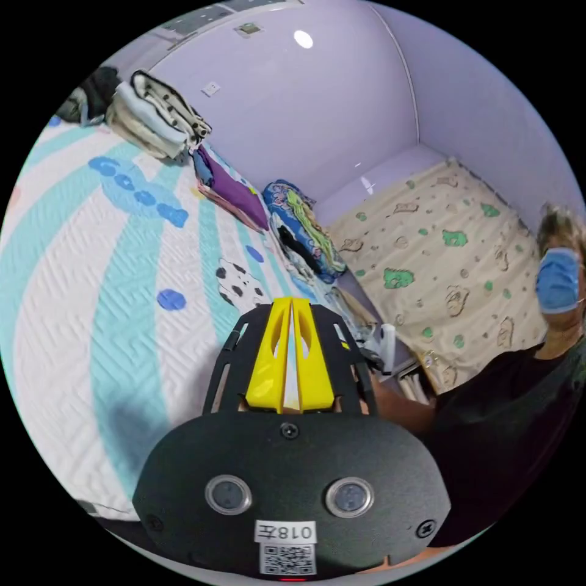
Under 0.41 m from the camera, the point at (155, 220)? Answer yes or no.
yes

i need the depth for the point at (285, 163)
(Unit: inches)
I'd estimate 63.6 in.

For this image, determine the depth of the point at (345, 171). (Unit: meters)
The camera is 1.983 m from the point at (345, 171).

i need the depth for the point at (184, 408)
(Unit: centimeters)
Its depth is about 14.0 cm.

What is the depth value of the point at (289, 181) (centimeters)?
Close to 182.7 cm.

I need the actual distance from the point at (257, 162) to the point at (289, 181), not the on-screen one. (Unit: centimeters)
roughly 49.1 cm

